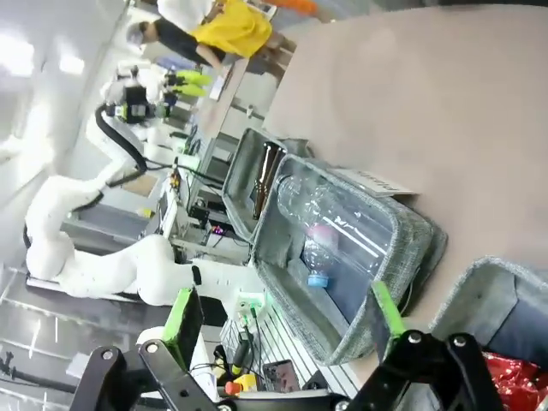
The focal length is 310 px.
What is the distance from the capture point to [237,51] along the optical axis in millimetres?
2004

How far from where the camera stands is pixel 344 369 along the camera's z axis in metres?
0.59

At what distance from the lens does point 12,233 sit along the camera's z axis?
3.08 meters

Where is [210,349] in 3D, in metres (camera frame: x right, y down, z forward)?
(-0.265, 0.562, 1.179)

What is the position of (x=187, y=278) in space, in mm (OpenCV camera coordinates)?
(-244, 183, 832)

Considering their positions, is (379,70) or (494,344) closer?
(494,344)

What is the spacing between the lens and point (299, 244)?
596mm

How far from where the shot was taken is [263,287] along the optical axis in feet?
3.08

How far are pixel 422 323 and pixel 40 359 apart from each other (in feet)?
11.94

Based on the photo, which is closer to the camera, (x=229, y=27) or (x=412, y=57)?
(x=412, y=57)

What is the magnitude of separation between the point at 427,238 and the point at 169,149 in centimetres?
214.7

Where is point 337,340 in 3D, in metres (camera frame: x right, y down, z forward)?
(0.091, 0.183, 0.415)

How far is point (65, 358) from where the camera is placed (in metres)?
2.58

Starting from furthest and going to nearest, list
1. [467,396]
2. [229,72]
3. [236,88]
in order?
1. [229,72]
2. [236,88]
3. [467,396]

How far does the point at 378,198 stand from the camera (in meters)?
0.34

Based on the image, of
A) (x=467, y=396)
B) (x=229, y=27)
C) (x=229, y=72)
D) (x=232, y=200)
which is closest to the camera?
(x=467, y=396)

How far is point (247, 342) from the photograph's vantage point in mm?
913

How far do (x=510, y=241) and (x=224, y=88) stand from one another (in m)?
2.38

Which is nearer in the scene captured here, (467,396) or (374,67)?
(467,396)

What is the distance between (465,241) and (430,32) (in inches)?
14.18

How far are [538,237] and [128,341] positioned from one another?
394.8 cm

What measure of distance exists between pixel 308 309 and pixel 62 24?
4.04 m

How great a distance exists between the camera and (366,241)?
44.5 centimetres
